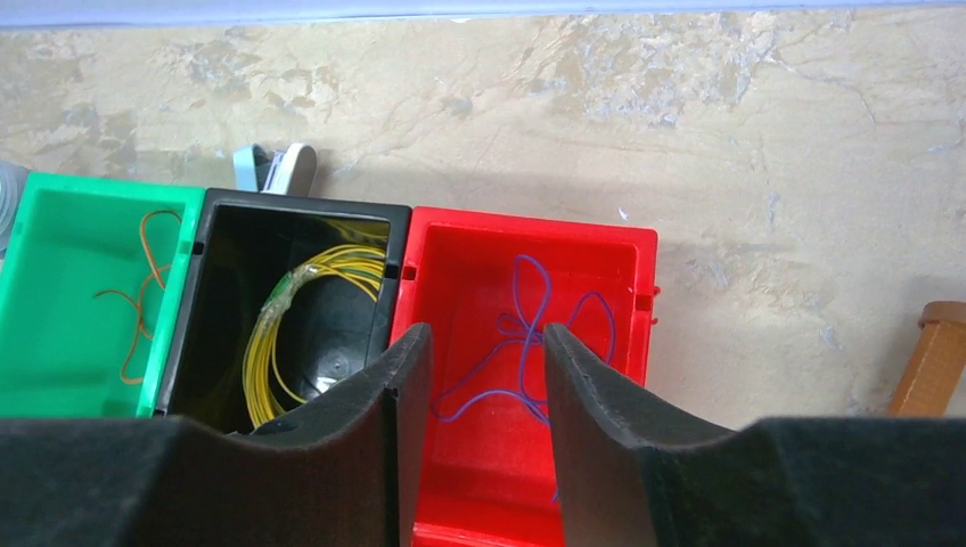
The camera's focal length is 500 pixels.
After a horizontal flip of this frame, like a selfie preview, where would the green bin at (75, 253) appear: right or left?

Right.

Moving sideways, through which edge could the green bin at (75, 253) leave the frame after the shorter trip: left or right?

Left.

